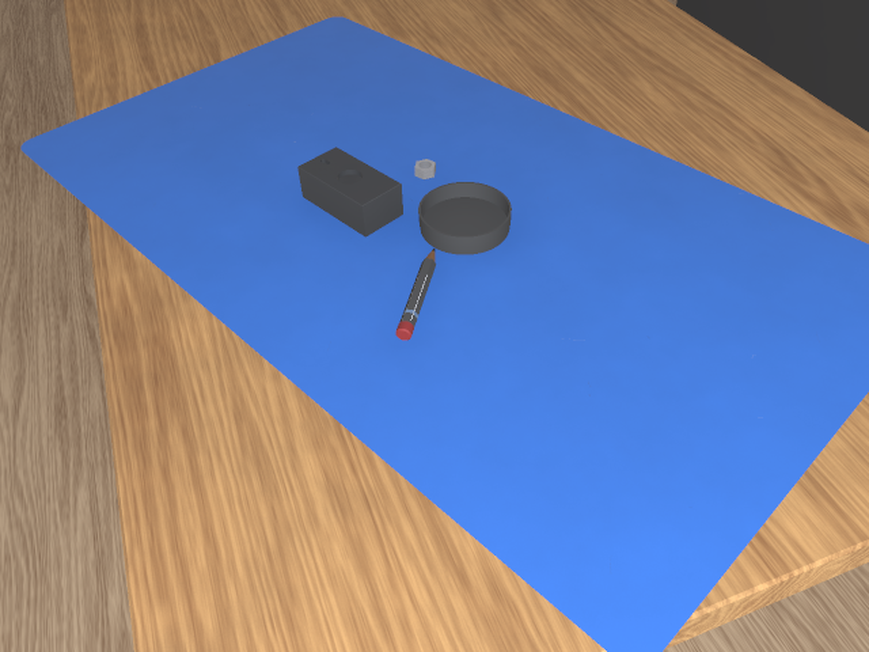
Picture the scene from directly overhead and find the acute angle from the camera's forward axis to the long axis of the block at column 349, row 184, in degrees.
44 degrees

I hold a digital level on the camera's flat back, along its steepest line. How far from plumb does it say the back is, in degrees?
45 degrees

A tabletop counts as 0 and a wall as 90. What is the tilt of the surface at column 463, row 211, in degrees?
0 degrees

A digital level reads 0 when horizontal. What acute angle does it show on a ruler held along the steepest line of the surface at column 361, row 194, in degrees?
1 degree

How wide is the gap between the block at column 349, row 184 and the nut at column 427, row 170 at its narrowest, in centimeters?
4 cm

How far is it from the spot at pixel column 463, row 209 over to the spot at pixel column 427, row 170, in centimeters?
6 cm

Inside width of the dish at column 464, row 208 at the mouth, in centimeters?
7 cm

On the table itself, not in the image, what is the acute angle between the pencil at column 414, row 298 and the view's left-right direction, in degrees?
77 degrees

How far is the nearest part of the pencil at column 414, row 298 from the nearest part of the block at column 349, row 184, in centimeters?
5 cm

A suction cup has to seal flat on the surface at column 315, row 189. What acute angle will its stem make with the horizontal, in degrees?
0 degrees

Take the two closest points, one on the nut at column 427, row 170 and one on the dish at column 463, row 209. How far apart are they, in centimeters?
4 cm

